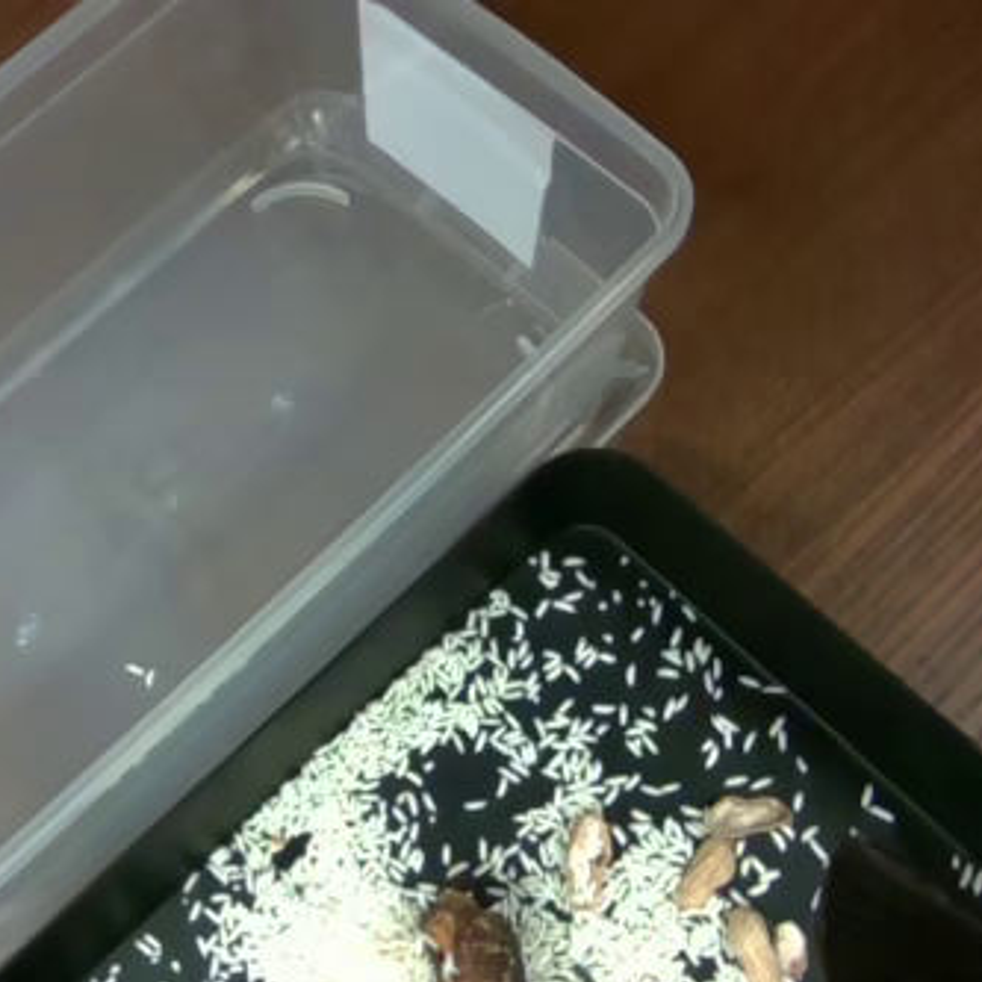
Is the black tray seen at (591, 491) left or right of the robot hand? right
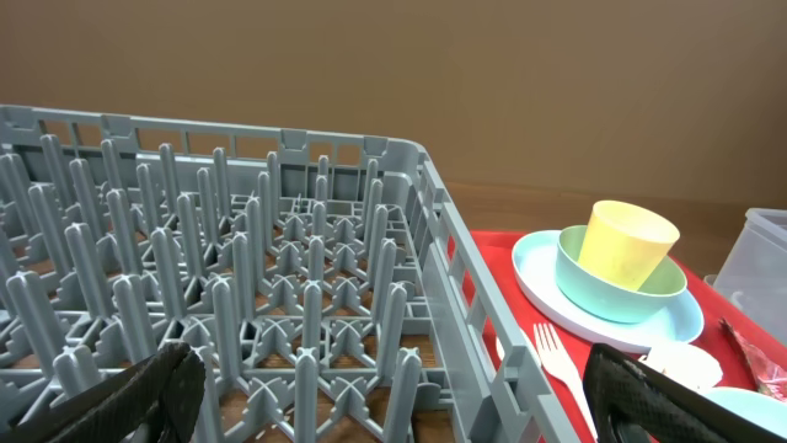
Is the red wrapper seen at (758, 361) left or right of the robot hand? right
